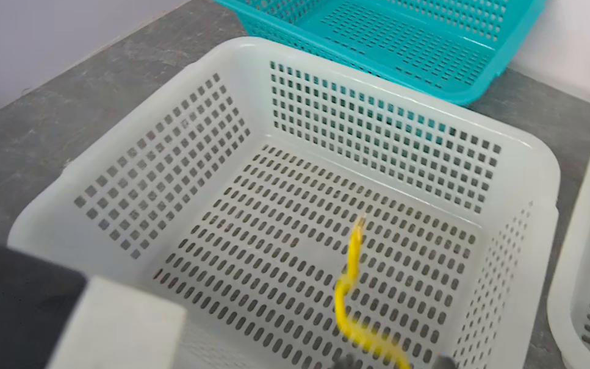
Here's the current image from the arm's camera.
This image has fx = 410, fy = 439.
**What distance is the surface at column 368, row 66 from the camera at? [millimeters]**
391

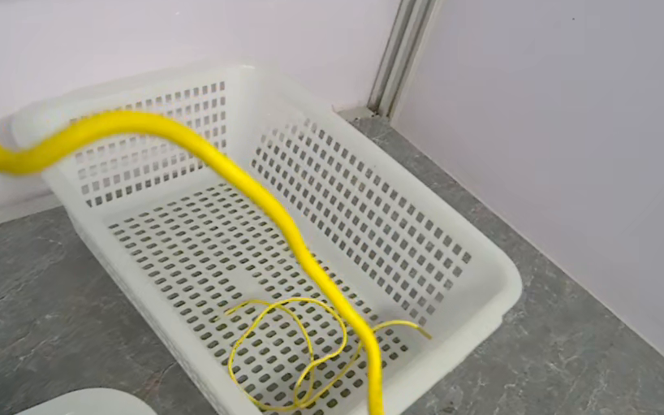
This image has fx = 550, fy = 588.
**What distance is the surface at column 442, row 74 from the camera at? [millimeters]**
766

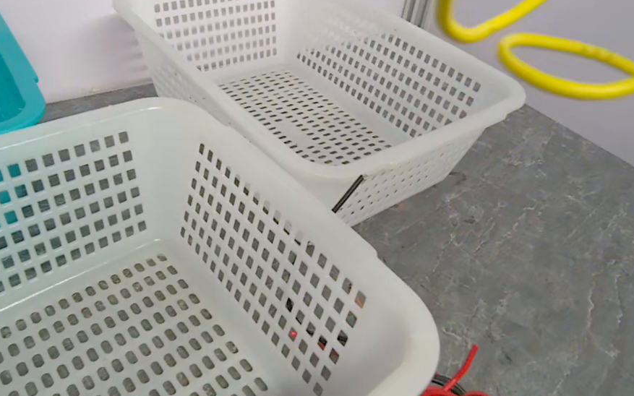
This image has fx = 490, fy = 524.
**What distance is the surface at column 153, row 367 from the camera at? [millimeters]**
310

